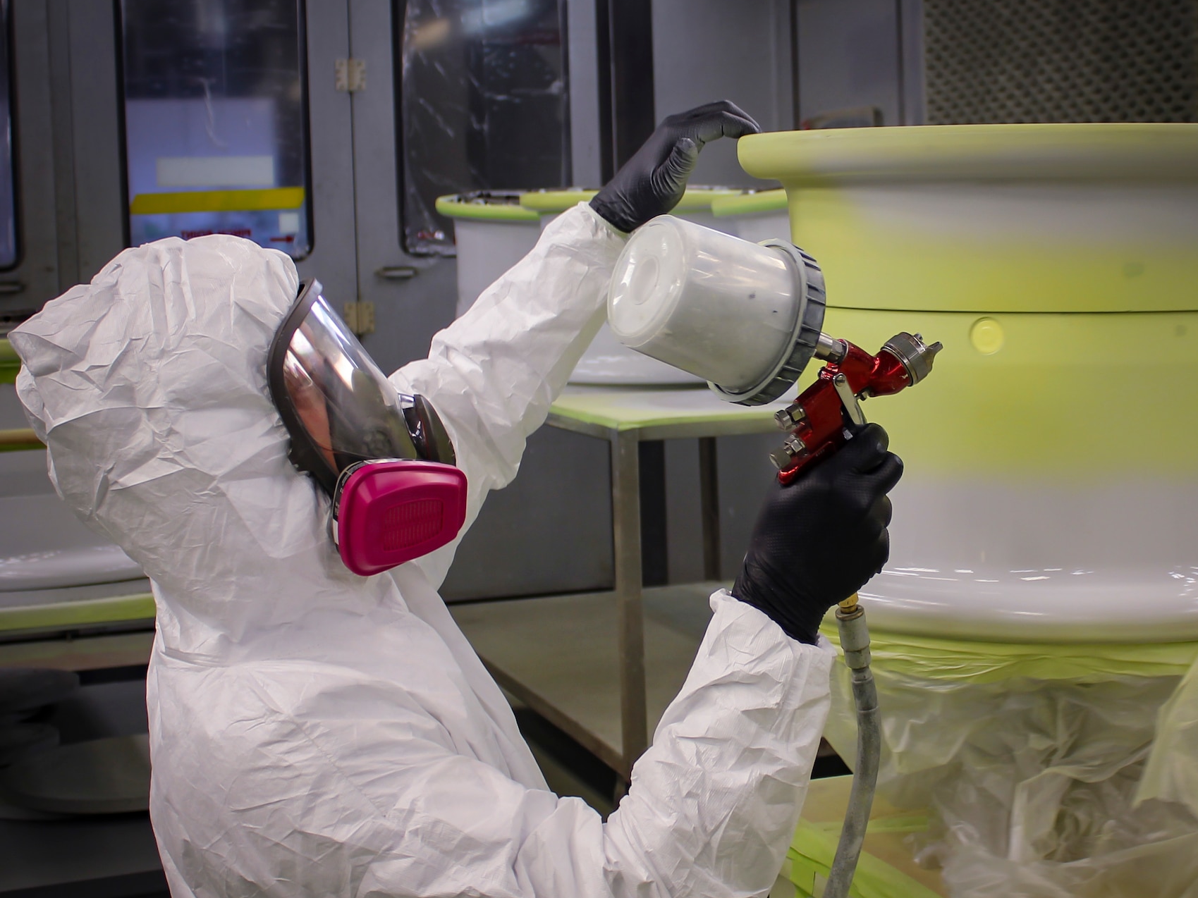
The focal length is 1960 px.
Between the clear plastic sheeting at 1115,786 and the red spray gun at 754,329, the one lying at greater depth is the clear plastic sheeting.
A grasp on the pink respirator filter cartridge requires a jaw opening of about 0.11 m.
The estimated length of the respirator mask is 0.22 m.
From the image, the width of the black nitrile glove at 821,535 is estimated at 0.10 m.
